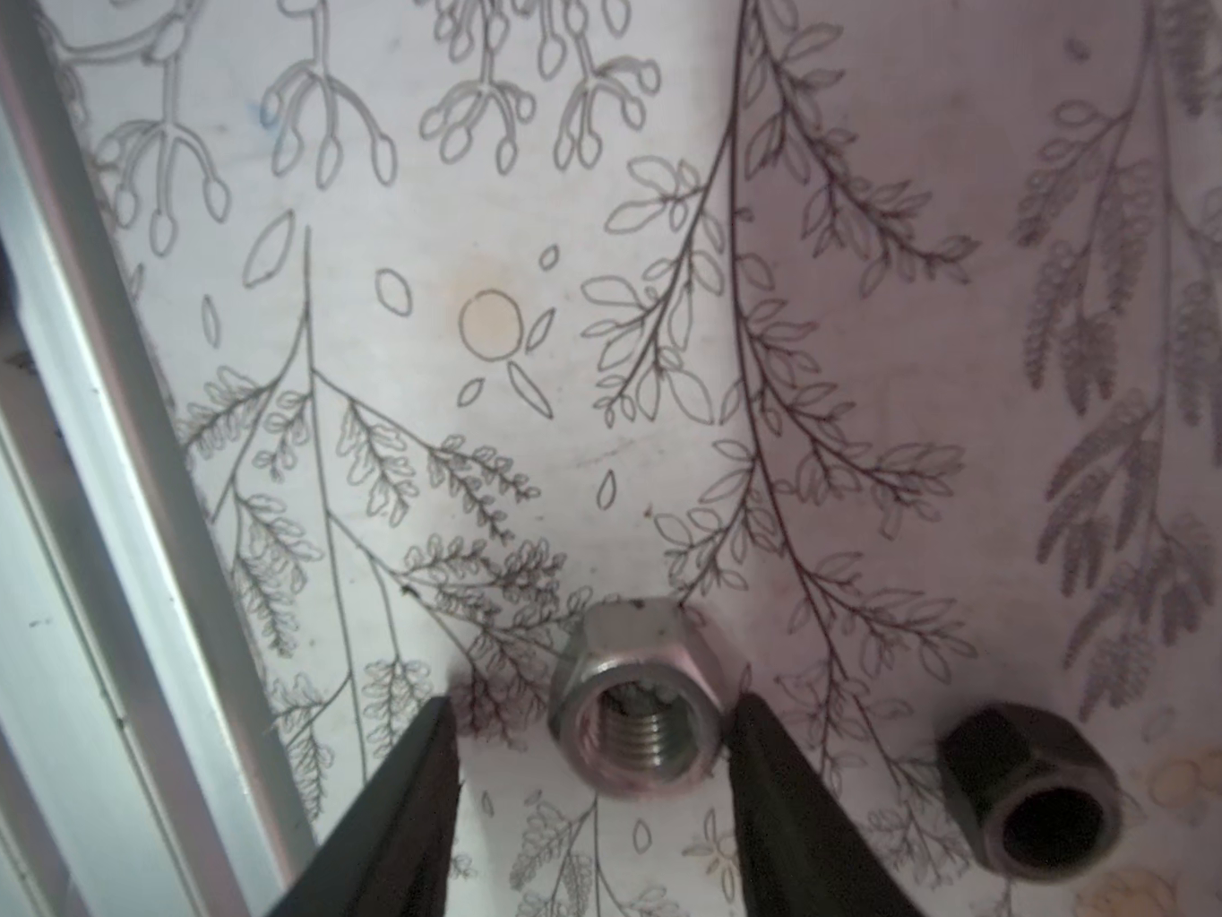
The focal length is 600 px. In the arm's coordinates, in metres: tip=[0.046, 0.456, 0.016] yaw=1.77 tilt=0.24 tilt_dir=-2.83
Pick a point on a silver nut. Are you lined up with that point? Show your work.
Silver nut: pixel (641, 702)
Going straight down, the gripper lands at: (586, 736)
Offset right in the picture ≈ 0.009 m
Offset up in the picture ≈ 0.003 m
Picture right, in the arm's axes = (cos(yaw), sin(yaw)) = (cos(1.77), sin(1.77)) = (-0.198, 0.980)
Picture up, in the arm's axes = (-sin(yaw), cos(yaw)) = (-0.980, -0.198)
Move = offset right · picture right + offset up · picture up = 0.009 · (-0.198, 0.980) + 0.003 · (-0.980, -0.198) = (-0.005, 0.008) m
New position = tip + move = (0.046, 0.456) + (-0.005, 0.008) = (0.041, 0.464) m
Length of the move = √((-0.005)² + 0.008²) = 0.009 m
Lined up (within 0.02 m)? 0.009 < 0.02, so yes
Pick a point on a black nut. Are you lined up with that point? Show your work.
Black nut: pixel (1029, 783)
Going straight down, the gripper lands at: (586, 736)
Offset right in the picture ≈ 0.063 m
Offset up in the picture ≈ 0.000 m
Picture right, in the arm's axes = (cos(yaw), sin(yaw)) = (cos(1.77), sin(1.77)) = (-0.198, 0.980)
Picture up, in the arm's axes = (-sin(yaw), cos(yaw)) = (-0.980, -0.198)
Move = offset right · picture right + offset up · picture up = 0.063 · (-0.198, 0.980) + 0.000 · (-0.980, -0.198) = (-0.012, 0.062) m
New position = tip + move = (0.046, 0.456) + (-0.012, 0.062) = (0.034, 0.518) m
Length of the move = √((-0.012)² + 0.062²) = 0.063 m
Lined up (within 0.02 m)? 0.063 ≥ 0.02, so no
